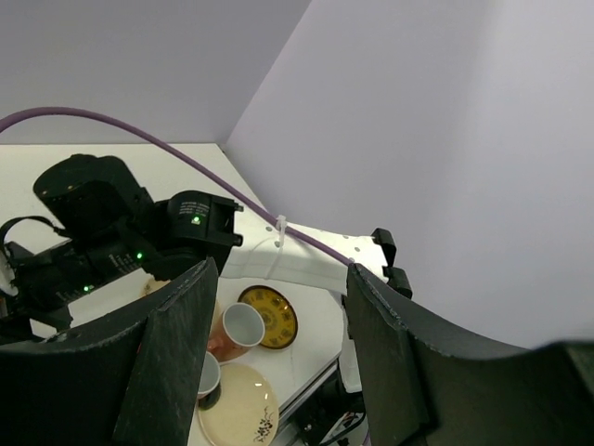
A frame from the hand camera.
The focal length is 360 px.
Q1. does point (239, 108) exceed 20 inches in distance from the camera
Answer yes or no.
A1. Yes

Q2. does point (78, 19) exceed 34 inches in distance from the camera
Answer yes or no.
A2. No

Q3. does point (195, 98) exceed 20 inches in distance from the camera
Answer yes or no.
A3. Yes

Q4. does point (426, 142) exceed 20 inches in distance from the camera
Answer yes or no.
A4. Yes

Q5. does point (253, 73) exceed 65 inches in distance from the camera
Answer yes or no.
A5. No

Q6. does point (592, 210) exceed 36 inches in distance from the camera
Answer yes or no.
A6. No

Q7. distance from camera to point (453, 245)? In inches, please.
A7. 32.2 inches

